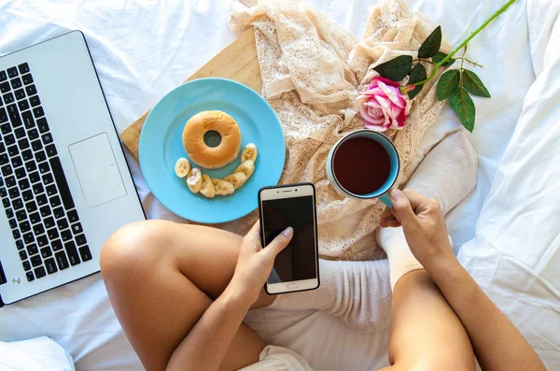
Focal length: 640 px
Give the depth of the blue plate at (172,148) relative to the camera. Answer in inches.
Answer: The camera is 41.1 in from the blue plate at (172,148).
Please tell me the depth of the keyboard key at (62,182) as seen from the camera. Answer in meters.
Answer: It's roughly 1.015 m from the lens.
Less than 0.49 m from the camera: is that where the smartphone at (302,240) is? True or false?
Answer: false
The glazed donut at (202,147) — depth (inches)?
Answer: The depth is 39.6 in.
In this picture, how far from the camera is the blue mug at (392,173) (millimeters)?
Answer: 869 mm, roughly.
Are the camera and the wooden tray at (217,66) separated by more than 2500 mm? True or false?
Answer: false
